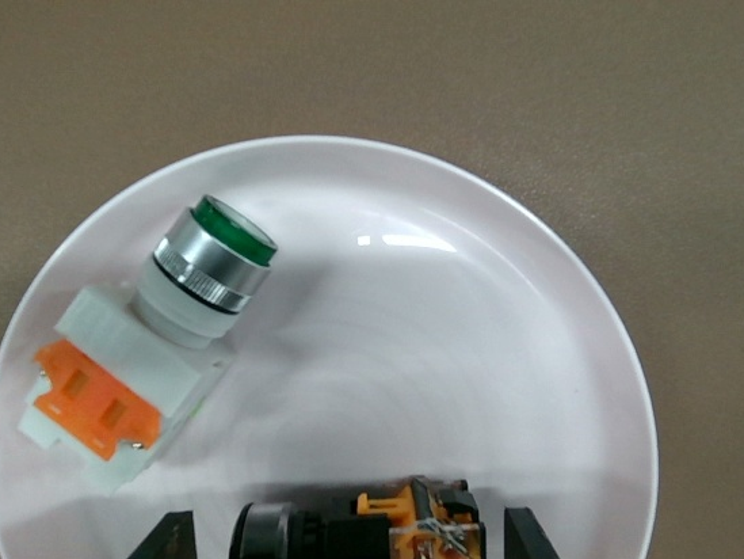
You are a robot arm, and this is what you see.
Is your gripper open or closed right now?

It's open.

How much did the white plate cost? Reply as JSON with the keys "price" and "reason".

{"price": null, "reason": "The price of the plate can't be told from the photo."}

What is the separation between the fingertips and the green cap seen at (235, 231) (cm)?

9.4 cm.

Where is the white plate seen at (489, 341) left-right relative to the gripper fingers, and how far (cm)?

Right 4.1 cm.

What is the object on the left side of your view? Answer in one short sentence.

It is a push-button switch with a green top and a white and orange body.

